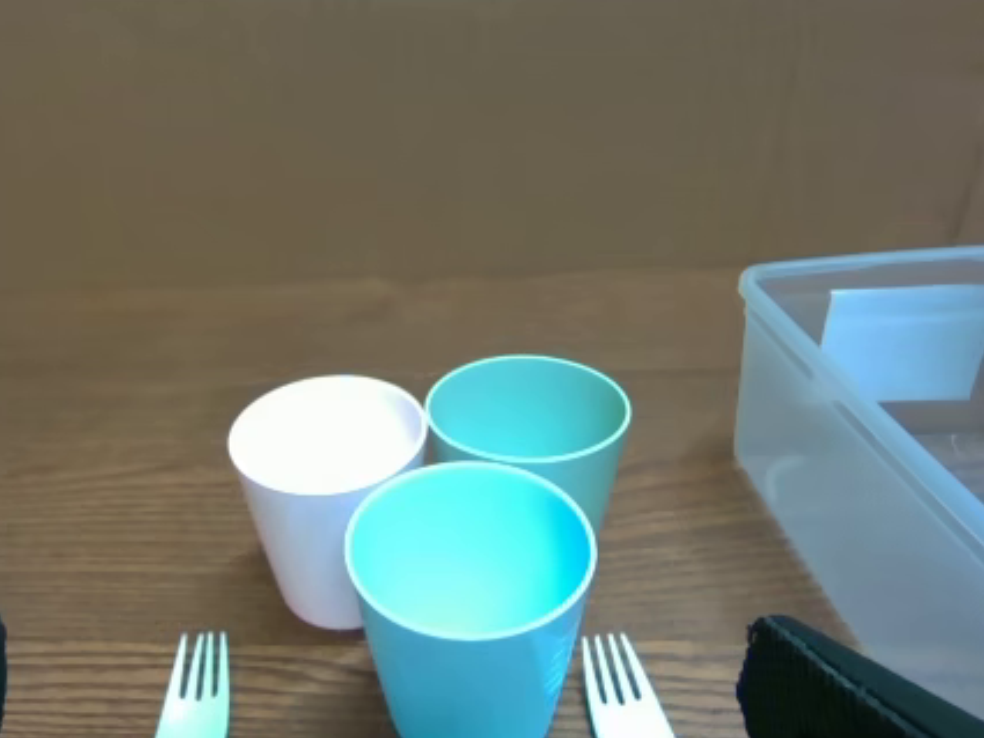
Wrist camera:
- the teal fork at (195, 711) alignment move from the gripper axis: left 7 cm, down 16 cm
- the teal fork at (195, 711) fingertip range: 21 cm
